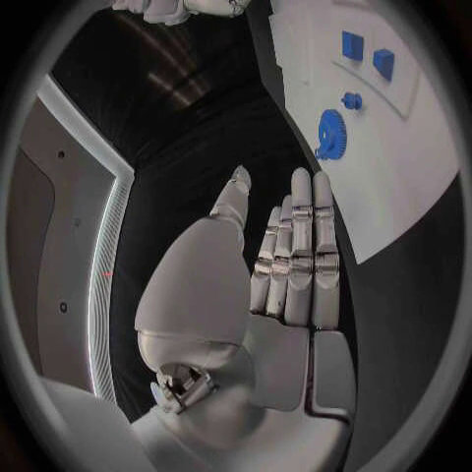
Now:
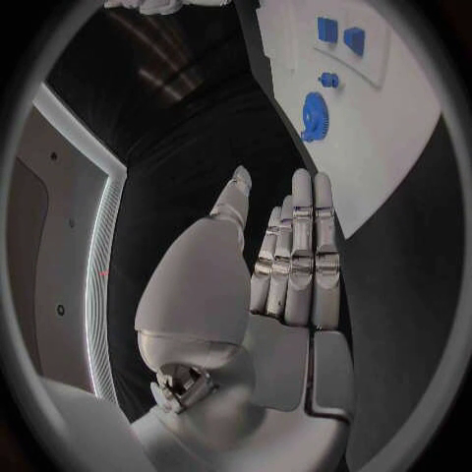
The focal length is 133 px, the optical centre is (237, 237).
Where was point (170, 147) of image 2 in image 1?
[178, 153]
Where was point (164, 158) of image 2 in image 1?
[172, 163]
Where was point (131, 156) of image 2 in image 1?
[139, 159]
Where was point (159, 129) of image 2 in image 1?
[168, 133]
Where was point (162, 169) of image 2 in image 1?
[170, 174]
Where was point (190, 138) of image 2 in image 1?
[198, 144]
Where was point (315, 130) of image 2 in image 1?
[331, 149]
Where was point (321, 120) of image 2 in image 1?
[338, 140]
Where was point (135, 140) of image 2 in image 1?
[143, 143]
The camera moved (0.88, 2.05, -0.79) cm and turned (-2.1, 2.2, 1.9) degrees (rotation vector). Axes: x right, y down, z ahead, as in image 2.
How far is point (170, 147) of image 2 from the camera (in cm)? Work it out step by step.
Match in image 1: (178, 153)
Lens distortion: too large to triangulate
Estimated depth ≈ 140.3 cm
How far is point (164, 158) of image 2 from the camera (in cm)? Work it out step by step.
Match in image 1: (172, 163)
Lens distortion: too large to triangulate
Estimated depth ≈ 137.8 cm
